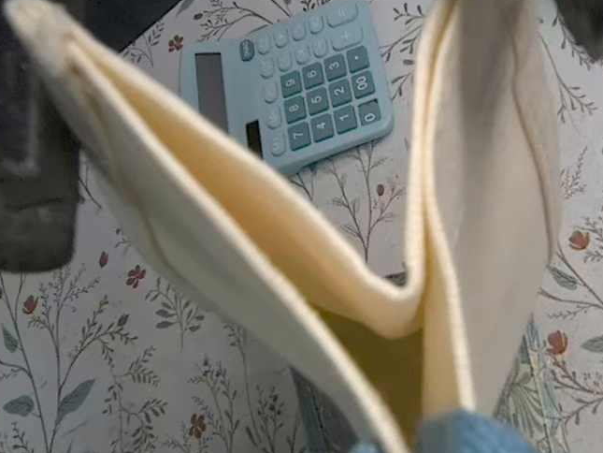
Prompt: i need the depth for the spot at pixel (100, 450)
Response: Roughly 47.0 centimetres

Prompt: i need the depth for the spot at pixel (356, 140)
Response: Roughly 42.9 centimetres

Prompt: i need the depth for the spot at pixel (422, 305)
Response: Roughly 8.6 centimetres

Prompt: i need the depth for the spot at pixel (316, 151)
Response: Roughly 43.8 centimetres

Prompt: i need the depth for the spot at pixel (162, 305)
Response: Roughly 48.6 centimetres

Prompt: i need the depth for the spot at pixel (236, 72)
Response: Roughly 48.9 centimetres

